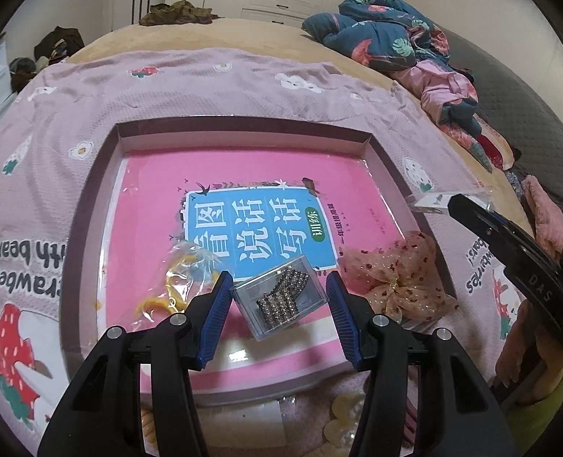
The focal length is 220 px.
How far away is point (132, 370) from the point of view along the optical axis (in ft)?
0.178

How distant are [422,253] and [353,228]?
0.237 feet

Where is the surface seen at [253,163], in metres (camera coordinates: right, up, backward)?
(-0.029, 0.066, -0.223)

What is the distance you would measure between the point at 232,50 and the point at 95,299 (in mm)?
522

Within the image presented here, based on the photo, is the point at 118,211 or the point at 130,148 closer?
the point at 118,211

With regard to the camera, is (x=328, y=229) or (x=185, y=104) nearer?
(x=328, y=229)

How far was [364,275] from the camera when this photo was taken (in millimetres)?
171

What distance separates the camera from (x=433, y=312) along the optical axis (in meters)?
0.146

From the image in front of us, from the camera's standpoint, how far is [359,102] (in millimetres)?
391

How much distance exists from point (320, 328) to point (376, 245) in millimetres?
102

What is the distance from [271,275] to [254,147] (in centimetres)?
16.3

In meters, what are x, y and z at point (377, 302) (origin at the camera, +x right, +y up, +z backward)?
(0.075, -0.058, -0.157)

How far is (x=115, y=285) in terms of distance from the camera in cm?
12.9

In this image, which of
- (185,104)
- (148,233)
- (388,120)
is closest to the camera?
(148,233)

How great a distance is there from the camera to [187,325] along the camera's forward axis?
2.76 inches

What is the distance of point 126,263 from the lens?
140mm

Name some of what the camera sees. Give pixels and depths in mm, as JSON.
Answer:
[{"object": "pink sheer bow", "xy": [399, 279], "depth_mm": 170}, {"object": "shallow mauve box lid", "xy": [107, 173], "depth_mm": 156}, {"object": "pink book", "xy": [242, 195], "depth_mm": 196}]

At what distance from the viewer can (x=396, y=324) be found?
2.75 inches
